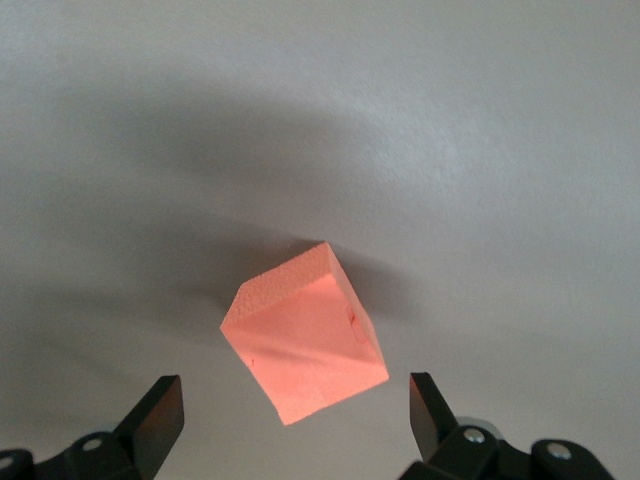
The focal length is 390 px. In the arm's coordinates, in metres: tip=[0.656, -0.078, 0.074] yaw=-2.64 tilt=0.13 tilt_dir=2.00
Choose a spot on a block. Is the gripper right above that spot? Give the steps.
Block: pixel (305, 335)
Spot straight below the gripper: (299, 355)
Offset right in the image ≈ 0.003 m
Offset up in the image ≈ 0.011 m
Image right, in the arm's axes = (cos(yaw), sin(yaw)) = (cos(-2.64), sin(-2.64)) = (-0.877, -0.481)
Image up, in the arm's axes = (-sin(yaw), cos(yaw)) = (0.481, -0.877)
Move = offset right × image right + offset up × image up = 0.003 × (-0.877, -0.481) + 0.011 × (0.481, -0.877) = (0.003, -0.011) m
Goal = tip + move = (0.656, -0.078) + (0.003, -0.011) = (0.659, -0.089) m
Length of the move = √(0.003² + (-0.011)²) = 0.011 m
Lined up (within 0.02 m)? 0.011 < 0.02, so yes
